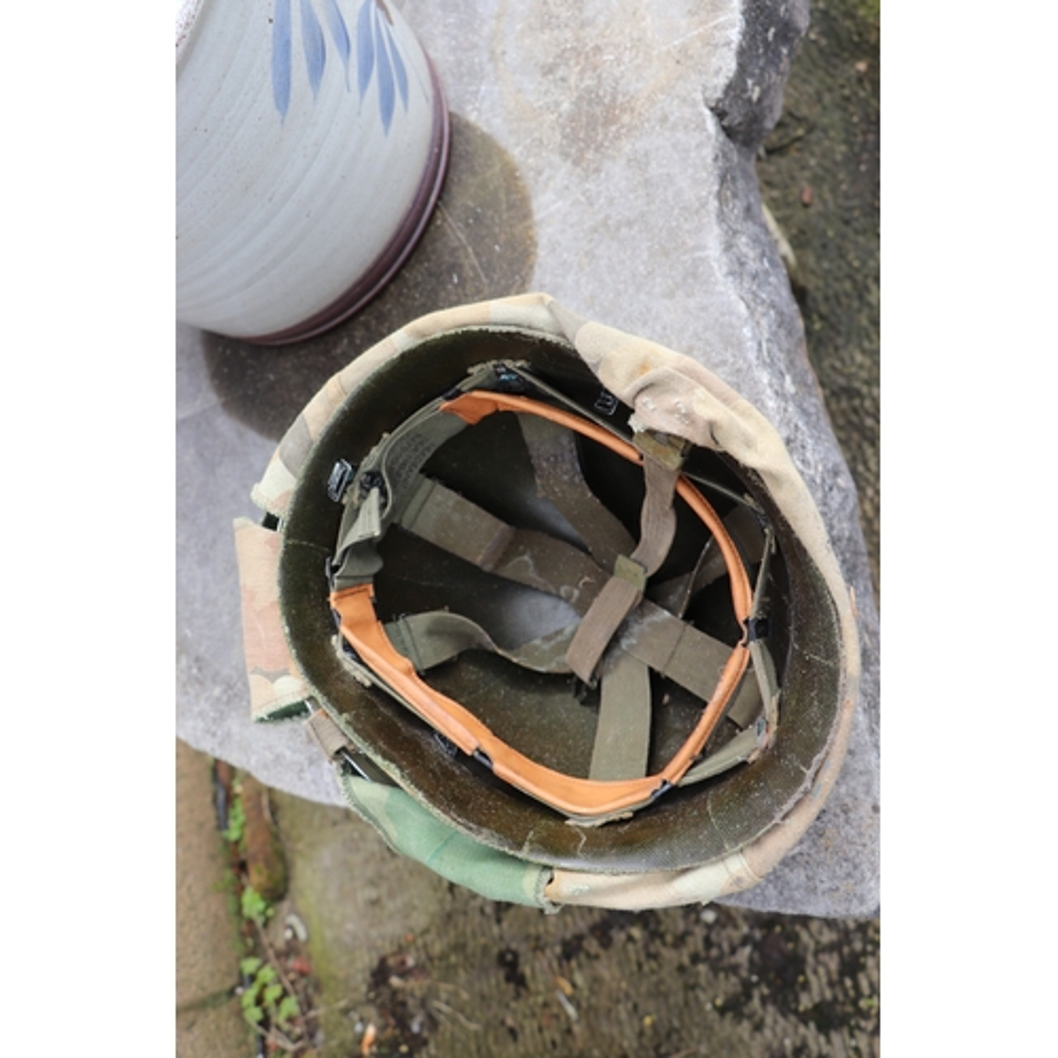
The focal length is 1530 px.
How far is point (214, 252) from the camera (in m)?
0.715
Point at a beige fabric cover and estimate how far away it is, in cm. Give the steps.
Pixel: (657, 409)
Edges: (458, 307), (796, 841)
Size in pixels = √((796 - 458)² + (841 - 307)²) = 632 px
Physical size ≈ 25.5 cm
Distance = focal length × physical size / size in pixels = 1530 × 25.5 / 632 = 61.7 cm
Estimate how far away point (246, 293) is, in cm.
75.8
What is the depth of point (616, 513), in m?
0.793
